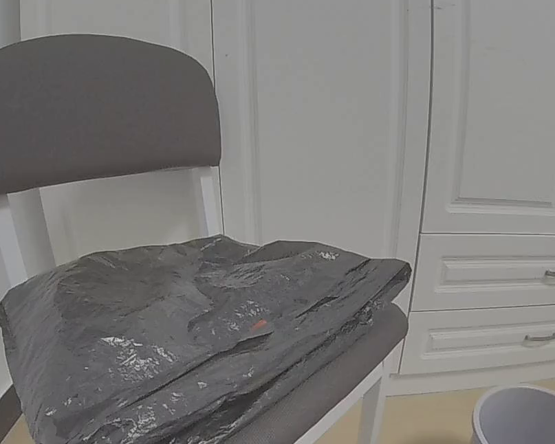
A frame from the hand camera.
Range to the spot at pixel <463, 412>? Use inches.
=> 29.6
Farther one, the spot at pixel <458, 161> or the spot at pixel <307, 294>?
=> spot at pixel <458, 161>
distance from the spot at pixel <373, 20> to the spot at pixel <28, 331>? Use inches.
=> 27.6
